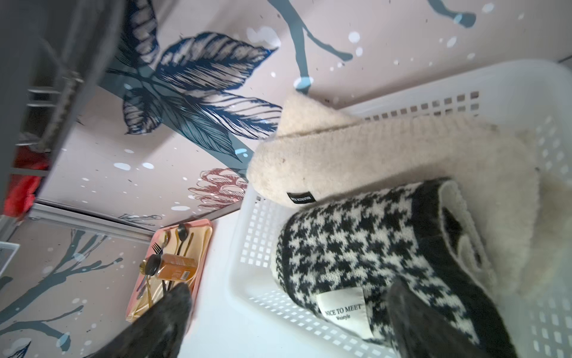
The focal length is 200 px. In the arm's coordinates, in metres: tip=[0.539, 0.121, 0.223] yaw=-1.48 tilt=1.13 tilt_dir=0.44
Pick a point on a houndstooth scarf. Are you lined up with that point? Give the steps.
Houndstooth scarf: at (355, 247)
Where the gripper would land if it went straight down: (368, 302)
Offset right in the image ≈ 0.003 m
Offset up in the image ≈ 0.042 m
Image right, in the arm's axes = (cos(yaw), sin(yaw)) = (cos(-1.48), sin(-1.48)) = (0.091, -0.996)
Image up, in the arm's axes = (-sin(yaw), cos(yaw)) = (0.996, 0.091)
Move = offset right * image right + offset up * image up = 0.003 * (0.091, -0.996) + 0.042 * (0.996, 0.091) = (0.042, 0.001) m
Goal = tip + move = (0.539, 0.121) + (0.042, 0.001) = (0.581, 0.122) m
Distance to move = sqrt(0.042^2 + 0.001^2) = 0.042 m
Lined up (within 0.02 m)? 0.042 >= 0.02, so no
